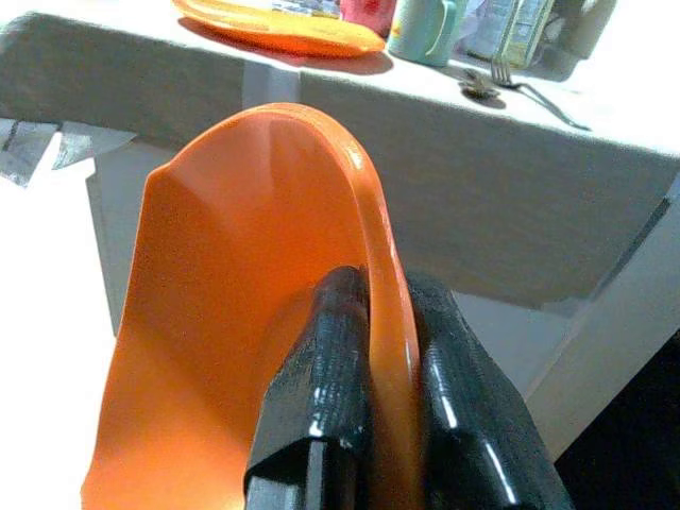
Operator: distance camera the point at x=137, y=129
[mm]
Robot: 365 mm
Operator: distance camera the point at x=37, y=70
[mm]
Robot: 340 mm
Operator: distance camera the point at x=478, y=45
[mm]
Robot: 613 mm
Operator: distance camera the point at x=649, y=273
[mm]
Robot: 412 mm
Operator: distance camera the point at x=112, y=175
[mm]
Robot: 410 mm
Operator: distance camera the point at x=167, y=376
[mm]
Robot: 189 mm
